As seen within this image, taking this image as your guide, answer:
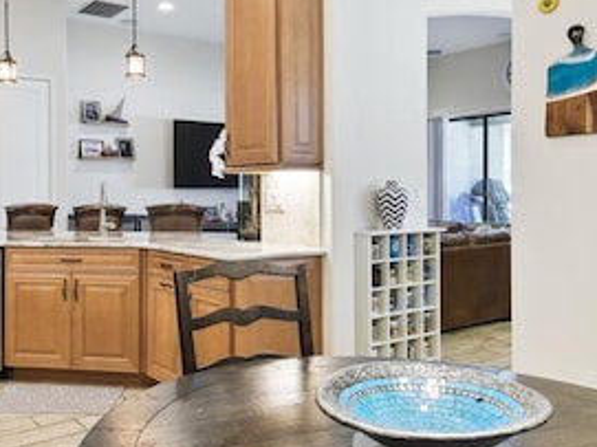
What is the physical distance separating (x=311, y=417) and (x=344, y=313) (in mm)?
2402

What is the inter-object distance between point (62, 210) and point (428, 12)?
456cm

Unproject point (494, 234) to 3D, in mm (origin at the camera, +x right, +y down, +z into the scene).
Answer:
(1779, 91, 6357)

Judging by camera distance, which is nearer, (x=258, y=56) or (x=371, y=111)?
(x=258, y=56)

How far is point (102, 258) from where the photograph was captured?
4044mm

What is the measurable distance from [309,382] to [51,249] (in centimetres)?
300

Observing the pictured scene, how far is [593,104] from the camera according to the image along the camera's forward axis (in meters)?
2.50

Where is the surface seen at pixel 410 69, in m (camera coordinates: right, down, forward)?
(0.76, -1.09, 4.67)

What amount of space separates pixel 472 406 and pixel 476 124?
9159 mm

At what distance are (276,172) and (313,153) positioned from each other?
42 cm

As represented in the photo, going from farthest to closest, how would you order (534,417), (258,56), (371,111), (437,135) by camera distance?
(437,135) > (371,111) > (258,56) > (534,417)

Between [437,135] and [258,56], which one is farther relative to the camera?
[437,135]

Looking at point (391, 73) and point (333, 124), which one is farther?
point (391, 73)

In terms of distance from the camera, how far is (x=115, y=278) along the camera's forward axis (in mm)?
4030

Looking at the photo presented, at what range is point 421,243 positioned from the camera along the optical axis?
4.39 m

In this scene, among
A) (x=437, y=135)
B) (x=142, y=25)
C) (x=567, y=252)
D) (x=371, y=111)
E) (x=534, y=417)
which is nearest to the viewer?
(x=534, y=417)

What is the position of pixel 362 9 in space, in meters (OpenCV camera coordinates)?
(0.39, -1.39, 4.24)

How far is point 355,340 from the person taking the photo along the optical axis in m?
3.91

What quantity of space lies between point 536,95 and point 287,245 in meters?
1.73

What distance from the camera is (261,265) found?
88.4 inches

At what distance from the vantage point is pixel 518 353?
9.25 ft

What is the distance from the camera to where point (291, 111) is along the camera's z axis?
11.8 feet

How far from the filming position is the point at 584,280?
2598 millimetres
